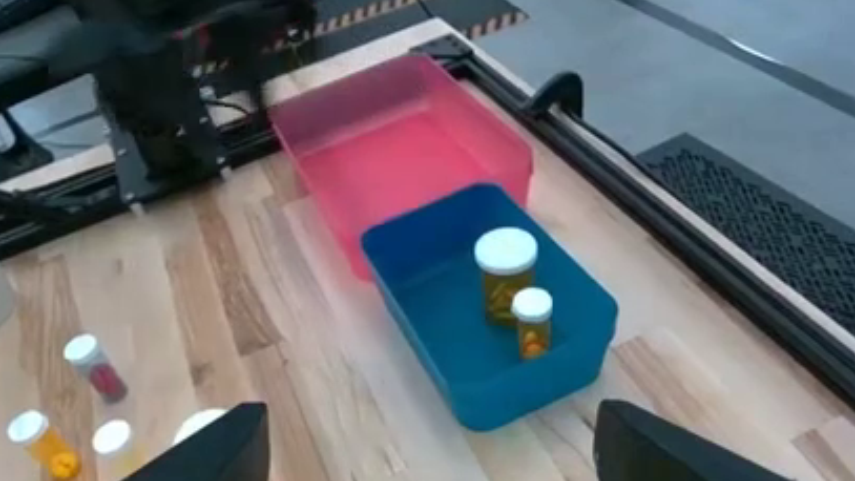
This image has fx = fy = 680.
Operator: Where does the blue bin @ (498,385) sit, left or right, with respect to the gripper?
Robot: Right for the blue bin @ (498,385).
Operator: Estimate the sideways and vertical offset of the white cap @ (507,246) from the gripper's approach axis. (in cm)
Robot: You'd move 9.9 cm right and 8.3 cm down.
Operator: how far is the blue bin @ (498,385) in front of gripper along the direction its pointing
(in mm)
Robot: Close to 303 mm.
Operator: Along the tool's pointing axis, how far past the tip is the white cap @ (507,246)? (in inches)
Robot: Roughly 15.5 in ahead of the tips.
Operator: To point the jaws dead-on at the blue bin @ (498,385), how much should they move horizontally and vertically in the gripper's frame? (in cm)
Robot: Shift 8.0 cm right and 15.2 cm down.
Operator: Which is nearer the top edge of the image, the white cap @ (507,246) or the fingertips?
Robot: The white cap @ (507,246) is closer to the top edge than the fingertips.
